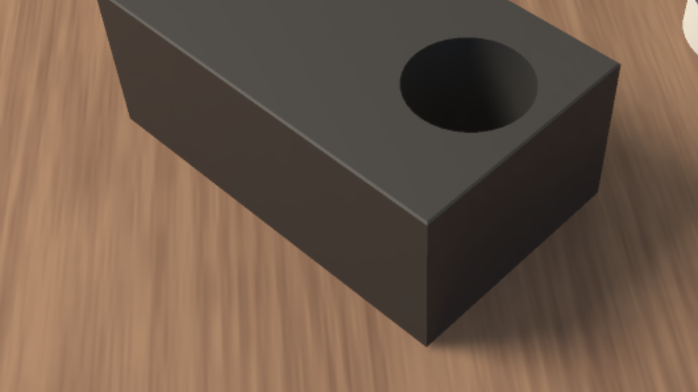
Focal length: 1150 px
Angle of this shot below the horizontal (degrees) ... 49
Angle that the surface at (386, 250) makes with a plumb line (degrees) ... 0
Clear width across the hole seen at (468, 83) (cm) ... 3
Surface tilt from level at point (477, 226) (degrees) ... 90
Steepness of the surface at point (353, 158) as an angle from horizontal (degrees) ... 0
